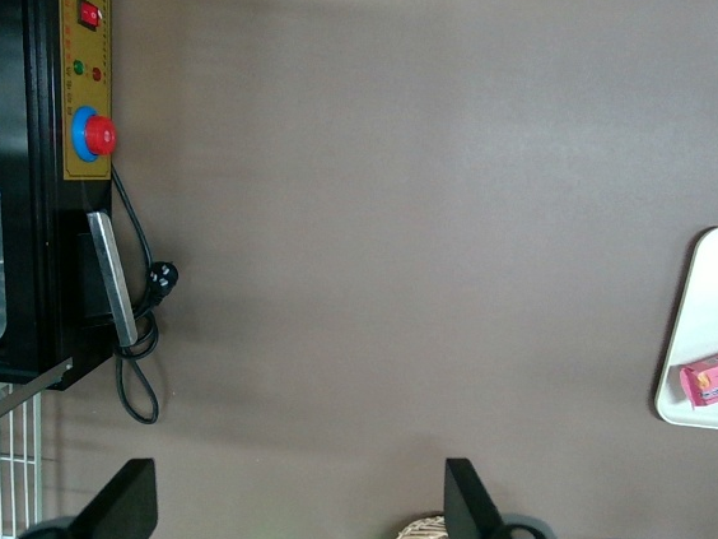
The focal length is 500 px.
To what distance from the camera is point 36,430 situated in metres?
0.667

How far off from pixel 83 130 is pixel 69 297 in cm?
17.4

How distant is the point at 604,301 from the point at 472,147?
0.825ft

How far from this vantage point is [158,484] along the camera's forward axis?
681 mm

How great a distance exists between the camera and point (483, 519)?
0.103 meters

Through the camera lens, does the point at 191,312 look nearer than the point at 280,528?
Yes

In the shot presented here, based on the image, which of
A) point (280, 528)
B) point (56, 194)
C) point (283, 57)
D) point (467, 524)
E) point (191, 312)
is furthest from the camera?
point (280, 528)

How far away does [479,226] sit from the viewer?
601mm

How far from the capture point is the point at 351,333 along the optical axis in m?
0.631

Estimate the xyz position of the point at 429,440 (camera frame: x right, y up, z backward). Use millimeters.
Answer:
(94, -229, -654)

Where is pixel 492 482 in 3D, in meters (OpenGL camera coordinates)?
(0.180, -0.288, -0.658)

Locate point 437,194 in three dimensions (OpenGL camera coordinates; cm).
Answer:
(9.3, 9.0, -59.7)

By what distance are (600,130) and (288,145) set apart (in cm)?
36.4

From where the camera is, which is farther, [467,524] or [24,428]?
[24,428]

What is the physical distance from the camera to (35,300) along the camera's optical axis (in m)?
0.477

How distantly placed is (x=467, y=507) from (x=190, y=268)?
1.876ft

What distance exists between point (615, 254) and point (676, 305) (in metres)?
0.103

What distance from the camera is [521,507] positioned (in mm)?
668

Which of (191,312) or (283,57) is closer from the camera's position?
(283,57)

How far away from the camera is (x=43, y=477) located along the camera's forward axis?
0.684m

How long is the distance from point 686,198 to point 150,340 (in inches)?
26.96

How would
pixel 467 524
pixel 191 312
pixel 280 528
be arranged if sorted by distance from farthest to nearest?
pixel 280 528 → pixel 191 312 → pixel 467 524

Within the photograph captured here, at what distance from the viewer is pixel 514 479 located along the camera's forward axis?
66.0 cm
